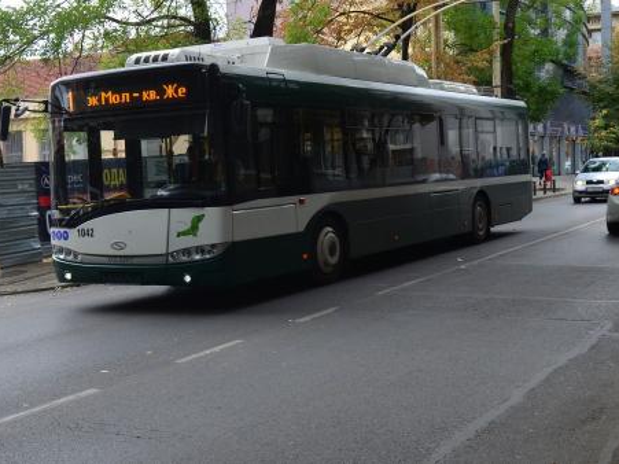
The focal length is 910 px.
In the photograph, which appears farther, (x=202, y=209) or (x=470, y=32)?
(x=470, y=32)

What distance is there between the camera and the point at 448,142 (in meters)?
17.0

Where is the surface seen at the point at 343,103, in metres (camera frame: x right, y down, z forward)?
(0.51, -1.92, 13.64)

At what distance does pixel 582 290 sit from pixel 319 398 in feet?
20.5

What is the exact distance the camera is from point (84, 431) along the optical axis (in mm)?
5952

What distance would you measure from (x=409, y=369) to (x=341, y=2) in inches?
983

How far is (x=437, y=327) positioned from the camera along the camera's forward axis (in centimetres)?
951

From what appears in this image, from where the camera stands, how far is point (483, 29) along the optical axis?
36.8m

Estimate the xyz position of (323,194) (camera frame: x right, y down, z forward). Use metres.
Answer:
(0.19, -0.54, 12.94)

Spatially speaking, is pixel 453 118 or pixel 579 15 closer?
pixel 453 118

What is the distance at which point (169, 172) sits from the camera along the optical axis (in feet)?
35.4

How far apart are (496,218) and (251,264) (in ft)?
30.8

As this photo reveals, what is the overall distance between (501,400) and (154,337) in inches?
165

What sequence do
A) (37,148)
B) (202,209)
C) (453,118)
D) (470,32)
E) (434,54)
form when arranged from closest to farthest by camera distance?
(202,209)
(453,118)
(434,54)
(470,32)
(37,148)

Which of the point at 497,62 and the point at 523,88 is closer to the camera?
the point at 497,62

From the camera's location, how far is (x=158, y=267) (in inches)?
430

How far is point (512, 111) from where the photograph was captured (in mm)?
20442

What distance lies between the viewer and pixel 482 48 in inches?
1457

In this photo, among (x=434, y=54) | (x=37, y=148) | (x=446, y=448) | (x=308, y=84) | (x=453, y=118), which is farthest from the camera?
(x=37, y=148)

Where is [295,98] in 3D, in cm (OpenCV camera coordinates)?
(-19, -182, 1244)

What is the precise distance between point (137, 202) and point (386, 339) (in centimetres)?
376

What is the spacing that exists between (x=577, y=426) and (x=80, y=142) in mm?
7575

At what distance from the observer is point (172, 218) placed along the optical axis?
10.8 metres
